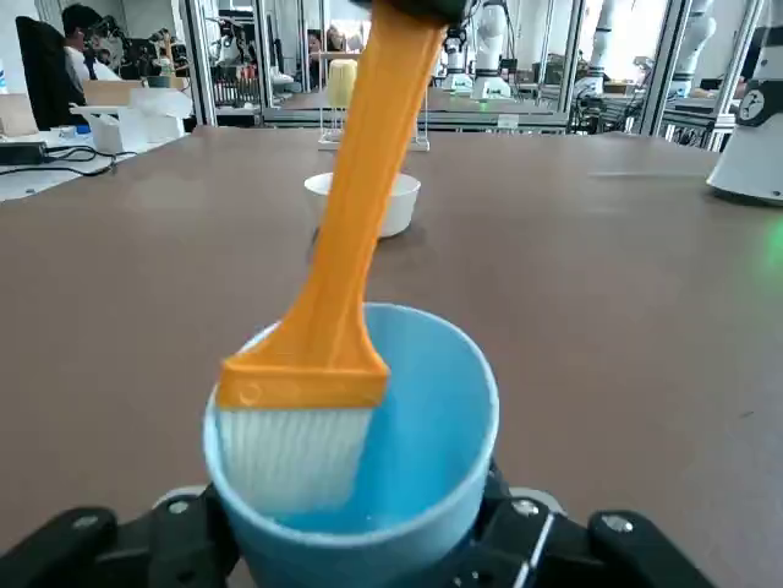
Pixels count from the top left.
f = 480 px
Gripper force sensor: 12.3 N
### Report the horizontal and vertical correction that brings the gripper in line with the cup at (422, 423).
0.017 metres right, 0.015 metres up

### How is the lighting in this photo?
The room is brightly lit, with very bright areas in the background.

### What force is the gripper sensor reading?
The gripper force sensor reads 12.3 N.

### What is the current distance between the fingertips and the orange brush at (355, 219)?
0.087 metres

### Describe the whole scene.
A gripper holds a blue cup over a brown table, and a brush with an orange handle and pale bristles is in the cup. A small white bowl or cup sits further back on the table. Behind it is a workspace with white robot arms, metal frames and a person seated at the left.

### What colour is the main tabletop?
Brown

